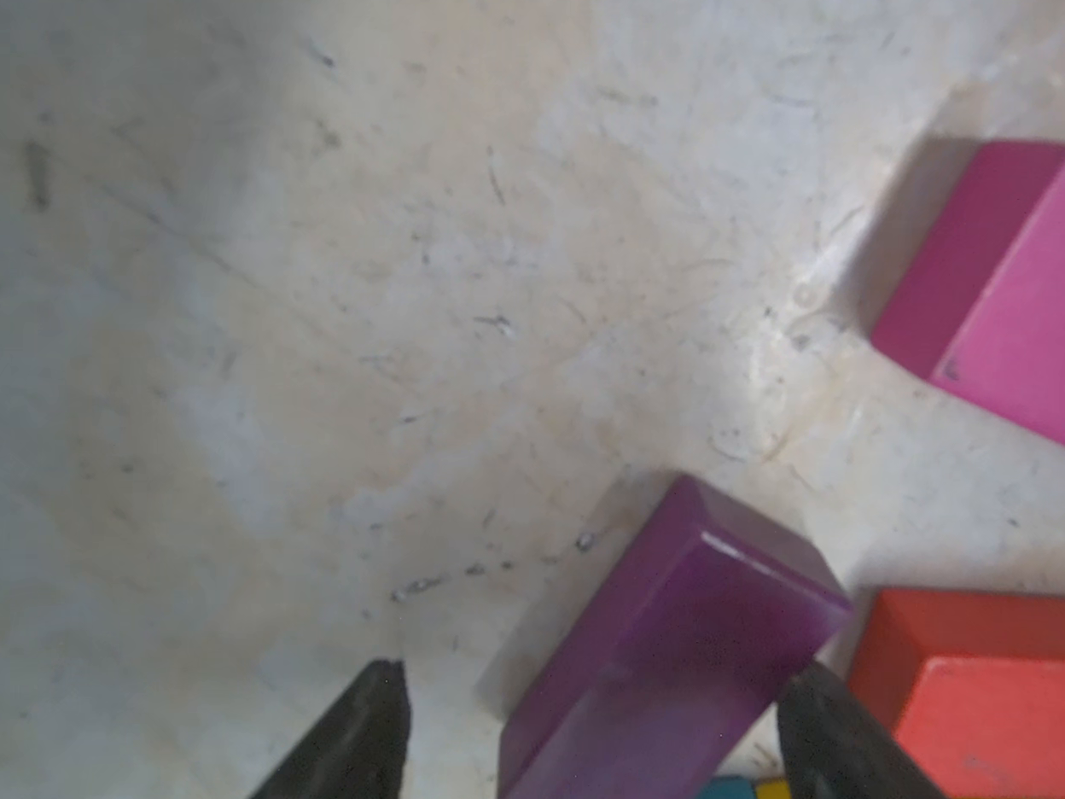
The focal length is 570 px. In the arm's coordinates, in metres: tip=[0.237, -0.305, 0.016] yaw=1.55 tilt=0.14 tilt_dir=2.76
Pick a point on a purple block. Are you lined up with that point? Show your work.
Purple block: pixel (668, 663)
Spot straight below the gripper: (573, 672)
Offset right in the image ≈ 0.013 m
Offset up in the image ≈ 0.012 m
Image right, in the arm's axes = (cos(yaw), sin(yaw)) = (cos(1.55), sin(1.55)) = (0.021, 1.000)
Image up, in the arm's axes = (-sin(yaw), cos(yaw)) = (-1.000, 0.021)
Move = offset right × image right + offset up × image up = 0.013 × (0.021, 1.000) + 0.012 × (-1.000, 0.021) = (-0.012, 0.013) m
Goal = tip + move = (0.237, -0.305) + (-0.012, 0.013) = (0.225, -0.292) m
Length of the move = √((-0.012)² + 0.013²) = 0.018 m
Lined up (within 0.02 m)? 0.018 < 0.02, so yes
